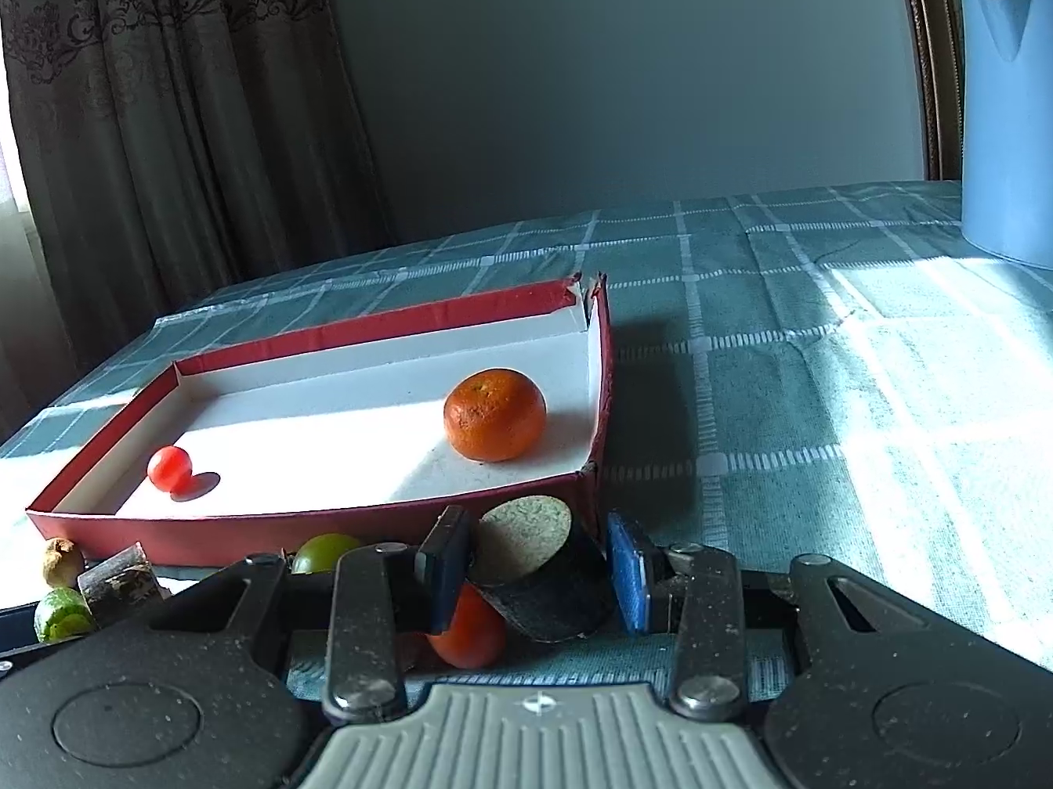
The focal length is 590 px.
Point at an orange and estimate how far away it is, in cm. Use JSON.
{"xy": [493, 414], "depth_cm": 24.6}
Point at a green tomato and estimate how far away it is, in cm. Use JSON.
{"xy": [319, 552], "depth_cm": 17.8}
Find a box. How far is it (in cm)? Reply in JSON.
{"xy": [310, 432], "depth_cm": 31.9}
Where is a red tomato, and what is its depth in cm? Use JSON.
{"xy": [472, 640], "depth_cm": 15.5}
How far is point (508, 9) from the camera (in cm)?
105.7
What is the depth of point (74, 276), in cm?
77.5
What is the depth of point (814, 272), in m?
0.375
